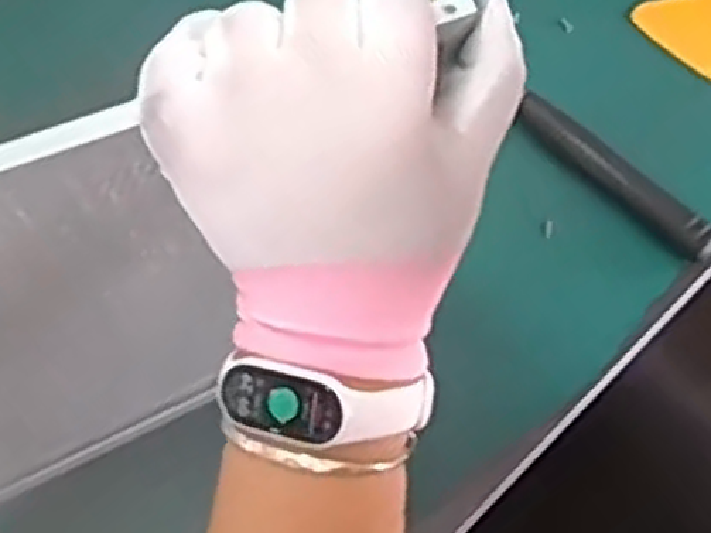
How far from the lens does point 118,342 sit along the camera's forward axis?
21.28 inches

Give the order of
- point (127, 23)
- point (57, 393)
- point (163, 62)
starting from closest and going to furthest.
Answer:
1. point (163, 62)
2. point (57, 393)
3. point (127, 23)

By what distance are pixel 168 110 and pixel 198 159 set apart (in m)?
0.017

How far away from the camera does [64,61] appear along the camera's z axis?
694mm

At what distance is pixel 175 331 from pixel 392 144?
263 mm

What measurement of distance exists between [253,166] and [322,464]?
0.331 ft

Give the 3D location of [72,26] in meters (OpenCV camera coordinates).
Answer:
(-0.185, -0.157, 0.693)

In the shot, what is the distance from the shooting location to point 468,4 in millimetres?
342

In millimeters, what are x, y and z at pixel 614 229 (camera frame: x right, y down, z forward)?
(141, -20, 585)

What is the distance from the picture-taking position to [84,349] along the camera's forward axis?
1.737 ft

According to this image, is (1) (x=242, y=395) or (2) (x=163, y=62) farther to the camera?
(1) (x=242, y=395)

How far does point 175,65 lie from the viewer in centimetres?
31.8

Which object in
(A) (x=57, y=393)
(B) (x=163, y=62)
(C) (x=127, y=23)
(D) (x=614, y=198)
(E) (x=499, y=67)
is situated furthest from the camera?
(C) (x=127, y=23)

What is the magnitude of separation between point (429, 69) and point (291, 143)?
47 mm

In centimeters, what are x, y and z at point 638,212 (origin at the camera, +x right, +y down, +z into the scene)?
(15.2, -2.9, 57.9)

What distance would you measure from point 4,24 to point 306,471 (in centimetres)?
44.9

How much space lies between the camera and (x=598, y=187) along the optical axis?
58.9cm

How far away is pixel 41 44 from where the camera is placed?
0.689m

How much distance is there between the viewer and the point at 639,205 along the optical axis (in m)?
0.579

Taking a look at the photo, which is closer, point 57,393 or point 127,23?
point 57,393

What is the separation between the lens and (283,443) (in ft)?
1.154

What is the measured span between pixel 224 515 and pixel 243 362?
0.053 meters

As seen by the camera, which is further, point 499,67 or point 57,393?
point 57,393
